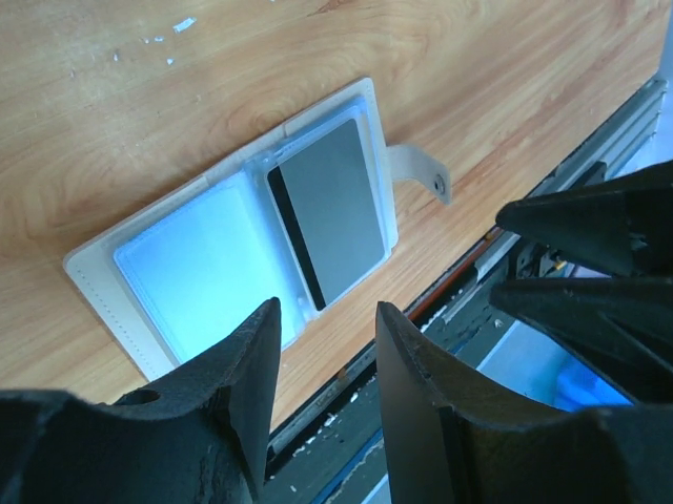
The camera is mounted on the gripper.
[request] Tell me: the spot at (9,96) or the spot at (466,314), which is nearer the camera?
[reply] The spot at (9,96).
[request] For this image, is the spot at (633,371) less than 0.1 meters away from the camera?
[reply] No.
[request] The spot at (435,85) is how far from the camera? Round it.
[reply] 0.26 meters.
